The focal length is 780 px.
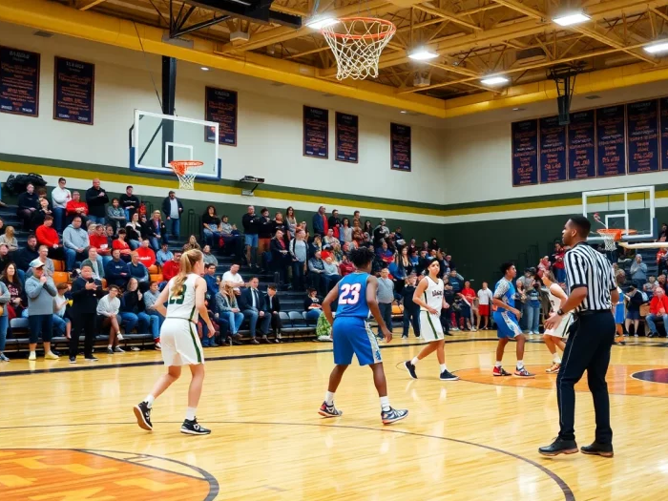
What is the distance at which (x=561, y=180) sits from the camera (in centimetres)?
2730

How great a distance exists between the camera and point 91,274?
14.4m

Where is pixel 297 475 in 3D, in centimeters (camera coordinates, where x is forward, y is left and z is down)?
(536, 25, 154)

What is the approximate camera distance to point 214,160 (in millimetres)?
19135

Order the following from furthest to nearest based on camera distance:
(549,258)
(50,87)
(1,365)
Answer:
(549,258) → (50,87) → (1,365)

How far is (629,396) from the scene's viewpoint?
9.44m

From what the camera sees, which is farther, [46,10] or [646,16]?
[646,16]

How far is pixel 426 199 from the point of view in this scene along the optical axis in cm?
2989

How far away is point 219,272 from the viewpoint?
2065 centimetres

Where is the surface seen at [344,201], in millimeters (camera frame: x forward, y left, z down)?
(26779, -345, -1670)

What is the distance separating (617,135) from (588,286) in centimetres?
2173

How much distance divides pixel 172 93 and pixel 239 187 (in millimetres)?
4679

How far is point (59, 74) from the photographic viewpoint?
20207 mm

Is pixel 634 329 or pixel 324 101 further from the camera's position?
pixel 324 101

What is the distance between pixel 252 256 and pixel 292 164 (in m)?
4.48

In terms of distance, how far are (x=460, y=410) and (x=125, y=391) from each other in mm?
4311

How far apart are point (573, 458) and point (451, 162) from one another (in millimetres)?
25419

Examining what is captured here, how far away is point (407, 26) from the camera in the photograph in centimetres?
2179

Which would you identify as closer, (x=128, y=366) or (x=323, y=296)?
(x=128, y=366)

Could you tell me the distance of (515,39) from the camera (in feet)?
76.1

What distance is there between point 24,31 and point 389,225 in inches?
546

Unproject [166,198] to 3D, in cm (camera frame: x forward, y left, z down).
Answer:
(2087, 446, -137)

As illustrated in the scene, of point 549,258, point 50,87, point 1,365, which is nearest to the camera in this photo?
point 1,365
